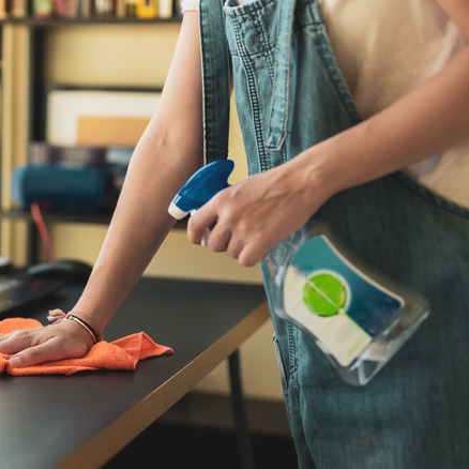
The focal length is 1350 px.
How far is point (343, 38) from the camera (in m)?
1.290
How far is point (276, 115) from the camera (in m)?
1.313
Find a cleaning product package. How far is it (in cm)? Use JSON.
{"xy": [327, 289], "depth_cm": 125.7}
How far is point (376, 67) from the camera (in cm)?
128.3
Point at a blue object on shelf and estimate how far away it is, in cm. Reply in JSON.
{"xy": [59, 186], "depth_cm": 262.8}
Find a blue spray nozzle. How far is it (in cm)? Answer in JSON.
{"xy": [201, 187], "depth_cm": 129.6}
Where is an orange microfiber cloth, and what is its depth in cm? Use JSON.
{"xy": [0, 363], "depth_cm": 135.8}
